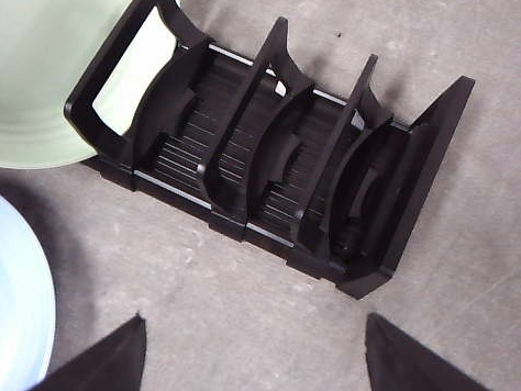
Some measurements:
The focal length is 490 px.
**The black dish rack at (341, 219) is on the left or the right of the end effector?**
right

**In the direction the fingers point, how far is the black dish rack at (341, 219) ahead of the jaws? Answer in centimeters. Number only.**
17.6

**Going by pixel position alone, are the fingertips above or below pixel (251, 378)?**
above

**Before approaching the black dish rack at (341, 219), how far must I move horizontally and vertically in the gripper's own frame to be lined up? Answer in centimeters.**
right by 5.3 / down by 4.1

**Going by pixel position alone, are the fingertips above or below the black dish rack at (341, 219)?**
below

